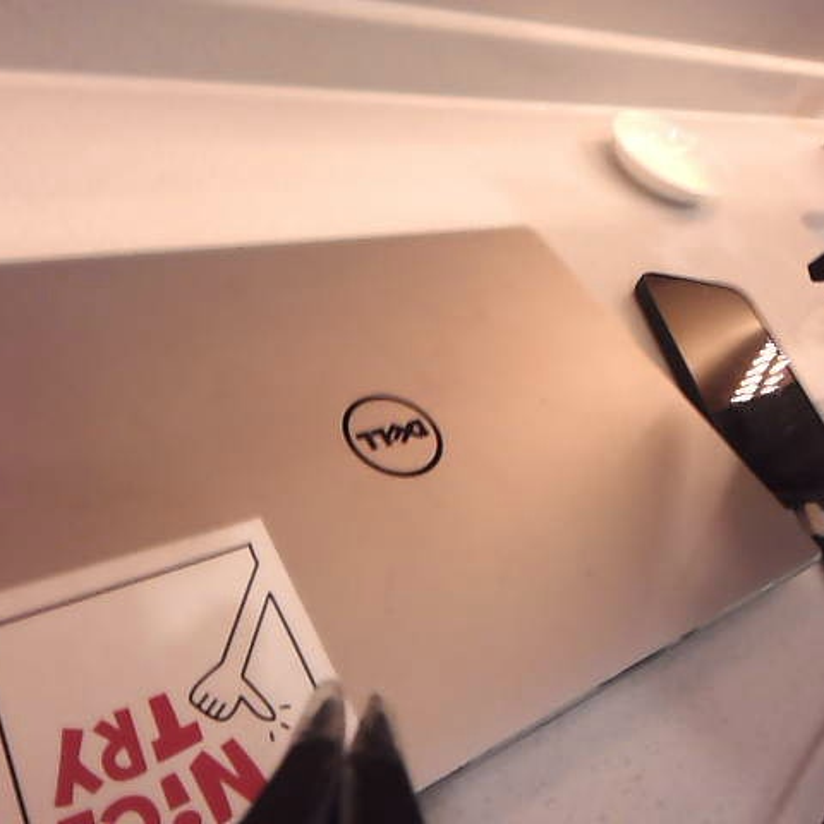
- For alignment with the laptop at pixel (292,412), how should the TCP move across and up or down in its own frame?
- Move the gripper 4.2 cm to the left and 5.9 cm down.
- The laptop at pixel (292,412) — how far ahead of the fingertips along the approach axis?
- 18.5 cm from the fingertips.
